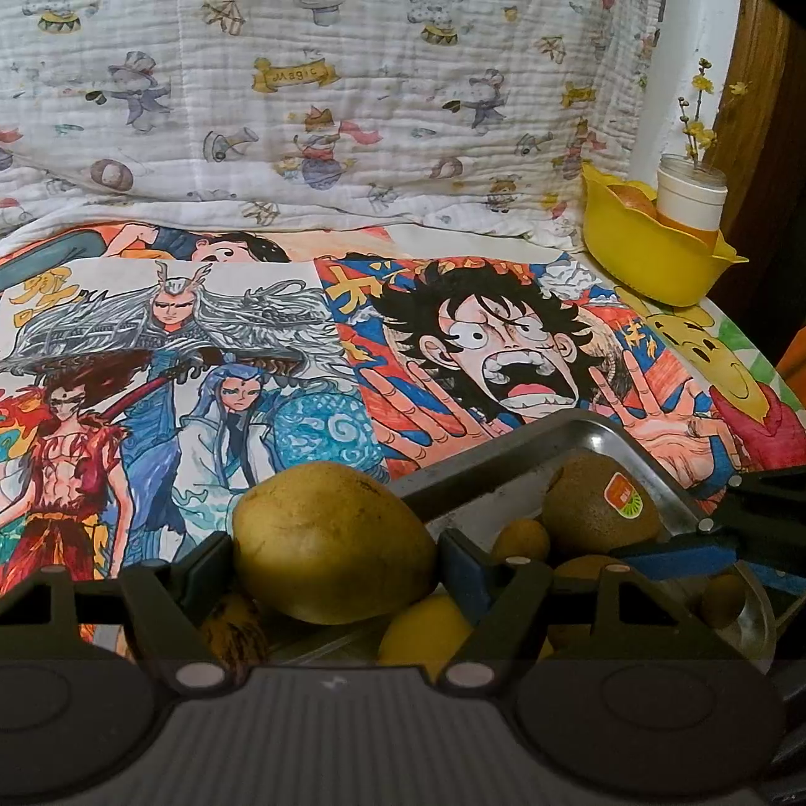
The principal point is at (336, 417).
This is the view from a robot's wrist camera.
What is the position of the yellow-brown mango expressed in the camera frame? Axes: x right, y down, z forward. Answer in mm. -> (-1, 34, 130)
What is the position of the white foam cup in mm, measured from the camera along the axes x right, y down, z forward? -> (358, -239, 311)
